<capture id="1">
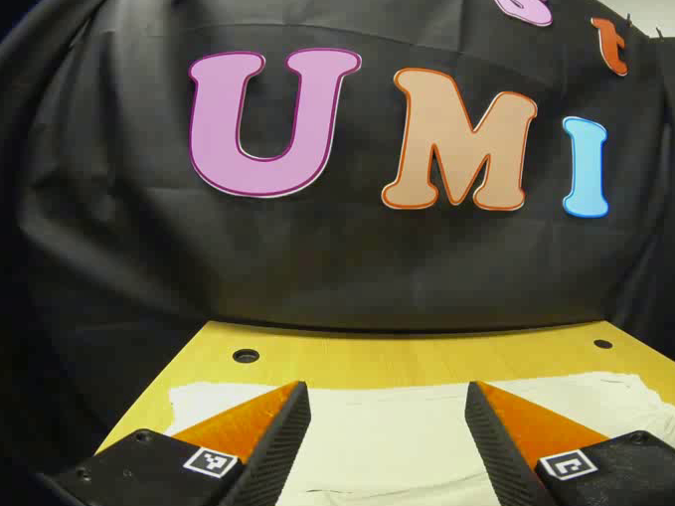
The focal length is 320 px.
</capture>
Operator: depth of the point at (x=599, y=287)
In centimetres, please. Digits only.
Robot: 52.8
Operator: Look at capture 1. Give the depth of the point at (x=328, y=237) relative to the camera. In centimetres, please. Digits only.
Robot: 56.1
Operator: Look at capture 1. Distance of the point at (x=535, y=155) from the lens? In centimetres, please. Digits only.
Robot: 48.9
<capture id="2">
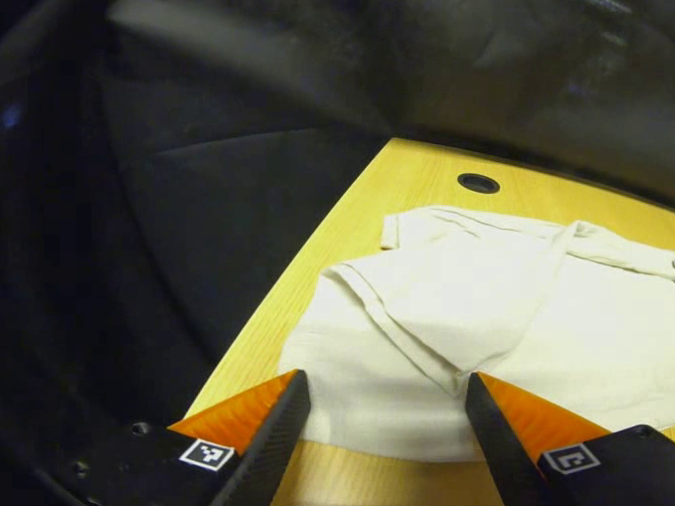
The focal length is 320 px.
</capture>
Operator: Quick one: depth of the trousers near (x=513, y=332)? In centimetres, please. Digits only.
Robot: 16.1
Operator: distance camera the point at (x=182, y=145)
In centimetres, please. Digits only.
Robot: 37.8
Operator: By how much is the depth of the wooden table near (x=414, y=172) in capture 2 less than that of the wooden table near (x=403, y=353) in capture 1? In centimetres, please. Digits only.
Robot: 21.3
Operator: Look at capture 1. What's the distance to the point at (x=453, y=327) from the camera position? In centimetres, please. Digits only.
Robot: 61.8
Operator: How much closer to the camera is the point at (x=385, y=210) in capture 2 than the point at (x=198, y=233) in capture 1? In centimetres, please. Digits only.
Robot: 26.5
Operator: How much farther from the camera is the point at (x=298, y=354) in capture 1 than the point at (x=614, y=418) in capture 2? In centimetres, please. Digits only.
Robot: 47.0
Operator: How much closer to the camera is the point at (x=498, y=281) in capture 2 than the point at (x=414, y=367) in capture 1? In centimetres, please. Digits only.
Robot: 33.1
